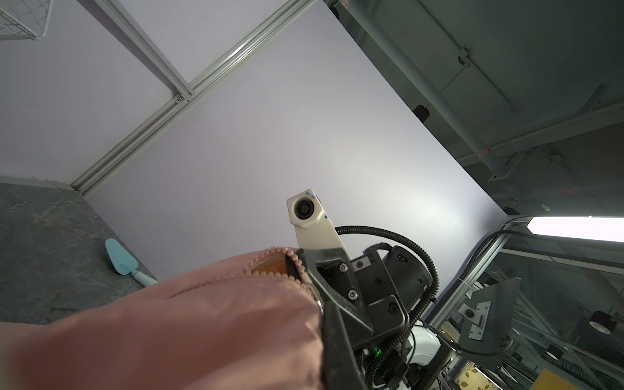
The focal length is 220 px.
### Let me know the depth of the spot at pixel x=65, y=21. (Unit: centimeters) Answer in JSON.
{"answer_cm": 37.2}

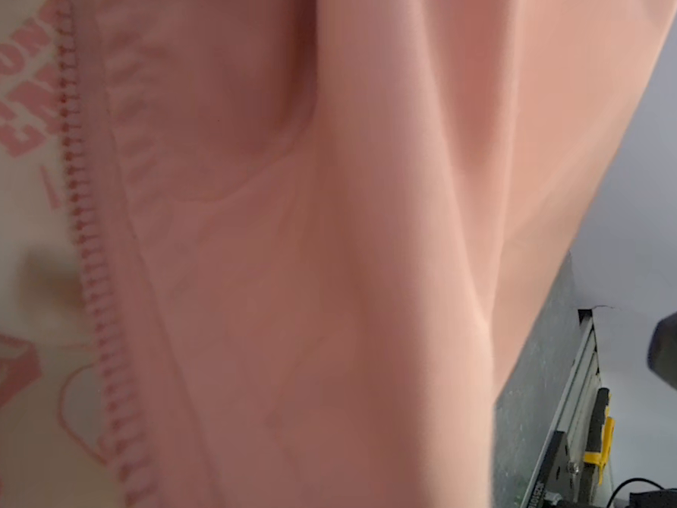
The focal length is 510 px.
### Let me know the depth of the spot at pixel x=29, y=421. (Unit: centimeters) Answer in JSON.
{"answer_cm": 10.5}

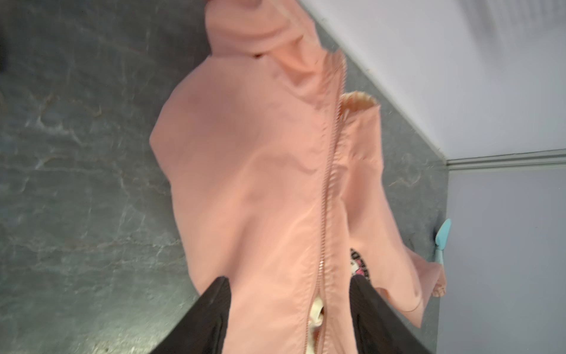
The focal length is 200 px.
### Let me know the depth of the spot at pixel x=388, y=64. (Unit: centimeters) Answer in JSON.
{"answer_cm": 43.5}

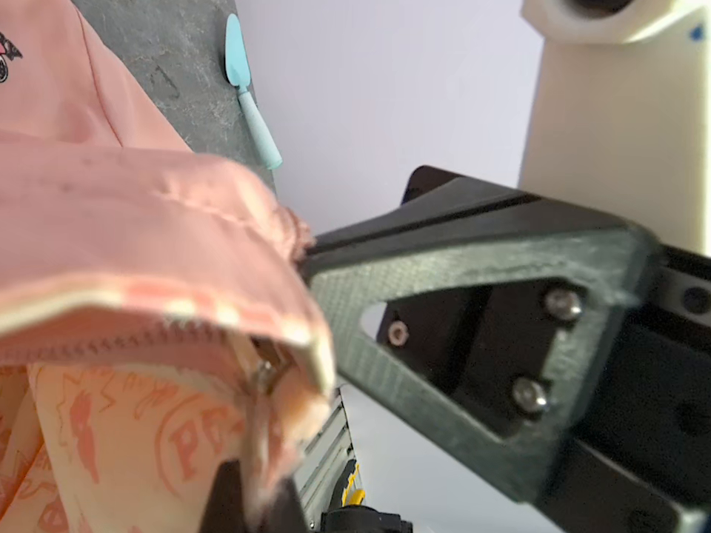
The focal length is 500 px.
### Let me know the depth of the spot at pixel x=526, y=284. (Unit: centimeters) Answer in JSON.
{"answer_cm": 11.3}

